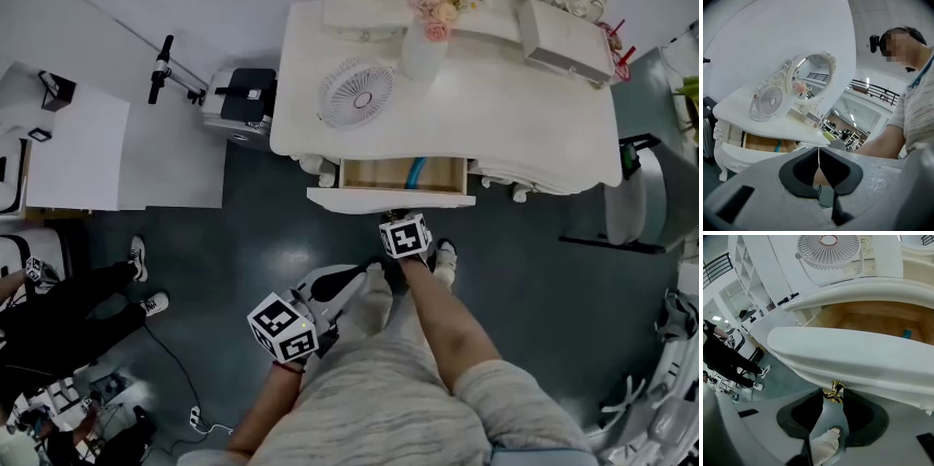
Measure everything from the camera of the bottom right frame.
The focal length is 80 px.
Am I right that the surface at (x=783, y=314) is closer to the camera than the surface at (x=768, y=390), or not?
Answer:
Yes
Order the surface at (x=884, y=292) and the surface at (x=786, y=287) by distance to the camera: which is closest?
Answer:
The surface at (x=884, y=292)
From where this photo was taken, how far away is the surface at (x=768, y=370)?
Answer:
137.9 cm
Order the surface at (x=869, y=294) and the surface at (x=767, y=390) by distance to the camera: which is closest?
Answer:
The surface at (x=869, y=294)
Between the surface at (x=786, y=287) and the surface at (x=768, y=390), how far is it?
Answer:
141.0 cm
